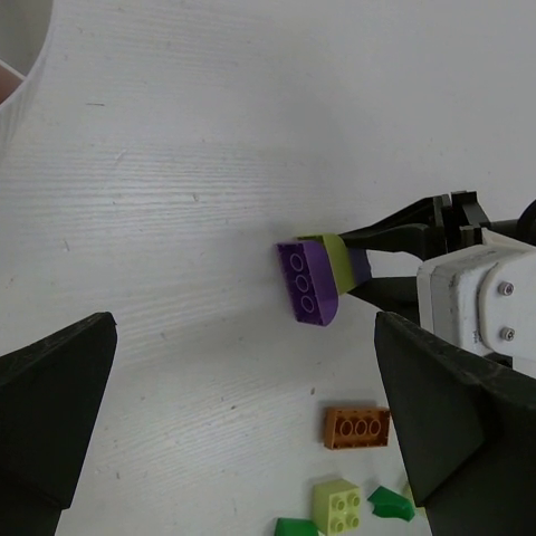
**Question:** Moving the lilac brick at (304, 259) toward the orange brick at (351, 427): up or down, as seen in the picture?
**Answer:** down

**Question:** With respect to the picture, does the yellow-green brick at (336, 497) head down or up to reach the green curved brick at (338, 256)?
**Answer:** up

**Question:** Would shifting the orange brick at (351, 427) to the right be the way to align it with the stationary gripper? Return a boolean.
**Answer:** false

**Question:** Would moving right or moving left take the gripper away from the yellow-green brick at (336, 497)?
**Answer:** left

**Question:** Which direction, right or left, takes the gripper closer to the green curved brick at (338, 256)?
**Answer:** right

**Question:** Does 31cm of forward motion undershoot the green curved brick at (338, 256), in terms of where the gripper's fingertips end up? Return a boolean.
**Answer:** false

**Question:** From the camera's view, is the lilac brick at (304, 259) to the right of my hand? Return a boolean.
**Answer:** true

